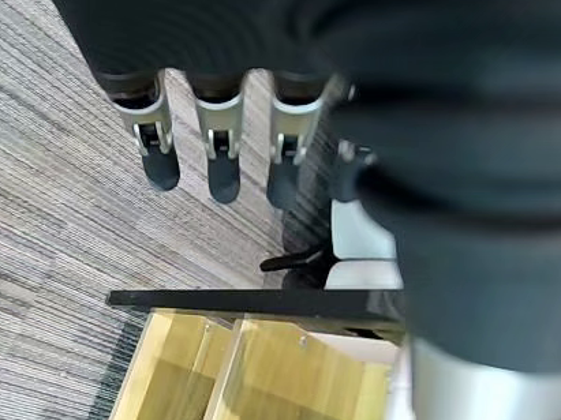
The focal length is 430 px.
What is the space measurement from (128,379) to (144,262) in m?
0.185

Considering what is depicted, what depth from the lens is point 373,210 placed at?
0.067 metres

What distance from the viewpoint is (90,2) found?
7.2cm

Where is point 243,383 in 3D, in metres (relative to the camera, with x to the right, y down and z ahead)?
(-0.035, 0.164, 0.383)

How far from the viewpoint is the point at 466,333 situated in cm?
6.5

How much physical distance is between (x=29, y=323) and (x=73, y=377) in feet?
0.298

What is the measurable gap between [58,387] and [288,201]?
51.7cm

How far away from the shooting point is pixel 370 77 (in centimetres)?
5.9

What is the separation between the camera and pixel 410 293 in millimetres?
72

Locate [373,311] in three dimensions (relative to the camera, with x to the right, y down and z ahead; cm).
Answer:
(6.0, 6.5, 26.6)

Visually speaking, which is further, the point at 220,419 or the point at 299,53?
the point at 220,419

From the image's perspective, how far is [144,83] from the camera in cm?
12.0

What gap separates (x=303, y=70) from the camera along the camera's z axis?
8.2 centimetres

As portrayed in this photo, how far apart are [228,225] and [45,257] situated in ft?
0.959

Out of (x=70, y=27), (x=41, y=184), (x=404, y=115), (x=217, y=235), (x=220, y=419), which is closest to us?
(x=404, y=115)

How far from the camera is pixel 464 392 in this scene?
0.224ft

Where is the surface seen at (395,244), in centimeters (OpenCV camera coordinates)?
(1.8, 0.6, 6.8)

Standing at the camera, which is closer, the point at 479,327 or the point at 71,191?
the point at 479,327

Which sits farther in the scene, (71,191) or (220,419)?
(71,191)

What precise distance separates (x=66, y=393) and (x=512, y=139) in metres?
0.630

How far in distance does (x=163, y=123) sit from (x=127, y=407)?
1.511ft

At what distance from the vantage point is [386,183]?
6.3 cm

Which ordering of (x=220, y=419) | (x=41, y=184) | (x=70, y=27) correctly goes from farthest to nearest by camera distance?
(x=41, y=184) → (x=220, y=419) → (x=70, y=27)
